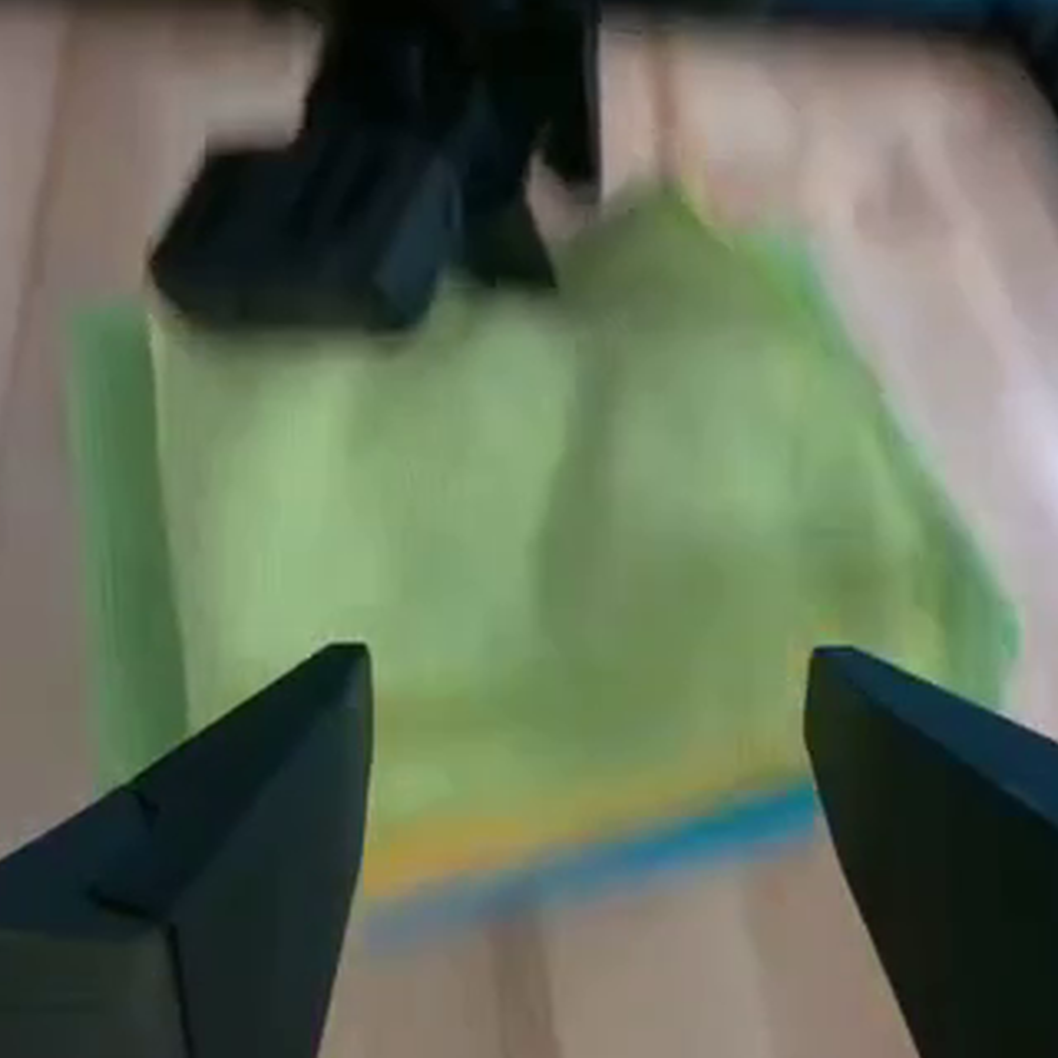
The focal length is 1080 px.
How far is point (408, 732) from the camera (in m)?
0.19
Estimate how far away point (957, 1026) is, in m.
0.08
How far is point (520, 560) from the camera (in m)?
0.21
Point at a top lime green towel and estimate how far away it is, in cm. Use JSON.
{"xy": [583, 494], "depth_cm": 22.5}
